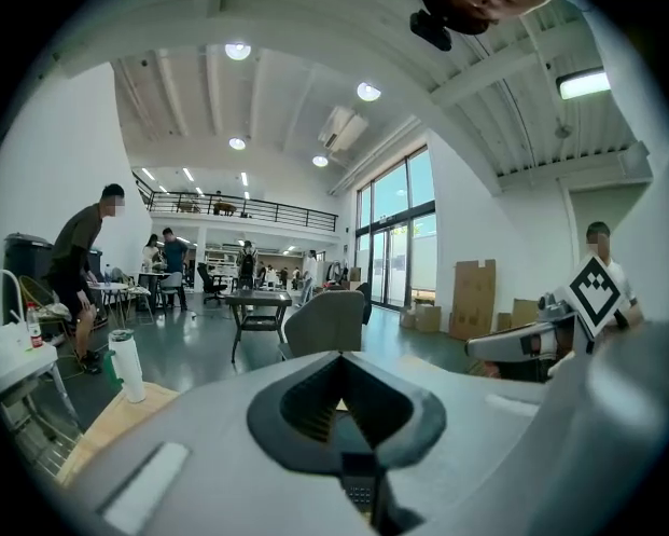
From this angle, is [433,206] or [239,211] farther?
[239,211]

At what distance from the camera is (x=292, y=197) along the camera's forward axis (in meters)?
5.76

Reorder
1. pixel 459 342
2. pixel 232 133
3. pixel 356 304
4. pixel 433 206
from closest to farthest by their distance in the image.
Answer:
pixel 356 304 → pixel 459 342 → pixel 433 206 → pixel 232 133

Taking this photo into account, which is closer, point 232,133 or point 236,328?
point 236,328

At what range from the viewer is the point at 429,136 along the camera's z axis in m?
2.78

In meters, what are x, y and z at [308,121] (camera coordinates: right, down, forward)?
(-0.793, -4.416, 3.925)

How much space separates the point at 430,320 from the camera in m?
2.48

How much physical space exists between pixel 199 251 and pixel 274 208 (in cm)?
297.5

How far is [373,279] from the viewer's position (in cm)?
499.1

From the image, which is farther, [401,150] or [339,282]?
[339,282]

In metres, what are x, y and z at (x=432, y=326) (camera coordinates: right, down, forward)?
(1.704, 1.012, 2.483)

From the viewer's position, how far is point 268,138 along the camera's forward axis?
4.68 meters

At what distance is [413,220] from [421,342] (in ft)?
9.36

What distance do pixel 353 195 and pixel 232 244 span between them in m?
4.98

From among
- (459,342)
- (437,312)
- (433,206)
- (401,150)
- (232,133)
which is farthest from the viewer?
(232,133)

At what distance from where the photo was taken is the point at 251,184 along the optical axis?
17.757 feet

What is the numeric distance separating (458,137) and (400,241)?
121.59 inches

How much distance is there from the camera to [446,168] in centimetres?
253.2

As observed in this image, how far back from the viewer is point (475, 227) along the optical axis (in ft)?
6.94

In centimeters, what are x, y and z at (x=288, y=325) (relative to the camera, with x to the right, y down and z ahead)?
(-20.2, 24.8, 67.2)

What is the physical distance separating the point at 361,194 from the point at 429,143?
3162 millimetres

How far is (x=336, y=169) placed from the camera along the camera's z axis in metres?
6.00

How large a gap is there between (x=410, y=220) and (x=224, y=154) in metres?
6.50
